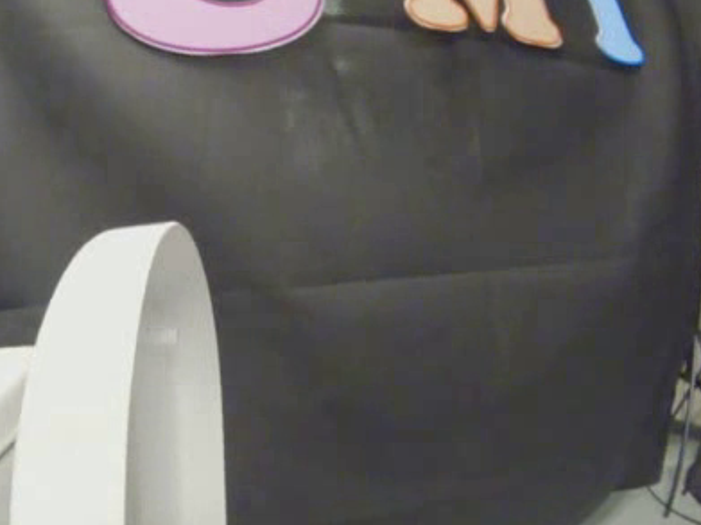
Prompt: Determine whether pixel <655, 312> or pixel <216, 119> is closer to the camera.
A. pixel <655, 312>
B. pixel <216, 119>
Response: B

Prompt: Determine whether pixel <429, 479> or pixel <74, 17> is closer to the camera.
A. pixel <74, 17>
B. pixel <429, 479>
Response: A

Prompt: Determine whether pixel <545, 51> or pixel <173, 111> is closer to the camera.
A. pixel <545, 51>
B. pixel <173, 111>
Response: B

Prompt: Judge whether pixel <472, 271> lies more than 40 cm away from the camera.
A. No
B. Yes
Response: B

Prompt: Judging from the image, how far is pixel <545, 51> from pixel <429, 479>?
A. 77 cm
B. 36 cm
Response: A

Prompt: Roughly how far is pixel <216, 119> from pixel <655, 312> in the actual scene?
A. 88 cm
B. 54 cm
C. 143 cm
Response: A

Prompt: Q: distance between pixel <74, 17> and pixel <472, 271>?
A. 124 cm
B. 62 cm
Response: B

